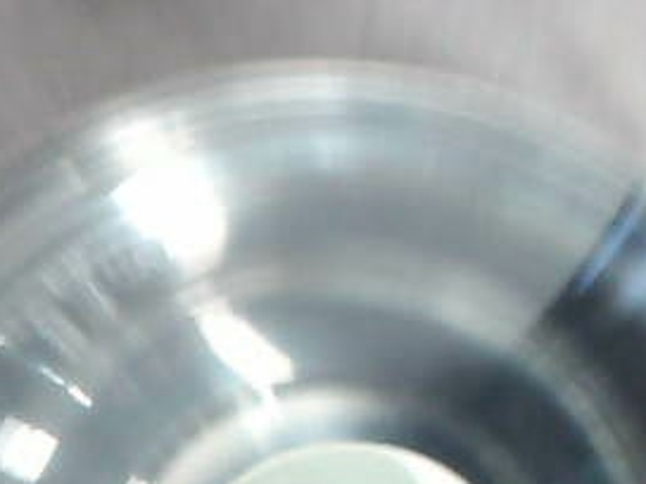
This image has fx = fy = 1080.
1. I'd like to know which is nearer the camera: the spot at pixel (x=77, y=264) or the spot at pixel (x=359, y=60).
the spot at pixel (x=77, y=264)
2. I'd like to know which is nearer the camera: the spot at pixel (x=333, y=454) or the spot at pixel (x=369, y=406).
the spot at pixel (x=333, y=454)
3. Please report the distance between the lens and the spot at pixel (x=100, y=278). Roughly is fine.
27 cm
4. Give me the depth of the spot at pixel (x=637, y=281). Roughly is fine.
25 cm
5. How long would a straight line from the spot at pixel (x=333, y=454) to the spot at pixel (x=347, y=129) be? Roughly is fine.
8 cm
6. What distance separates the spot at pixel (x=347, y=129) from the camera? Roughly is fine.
25 cm
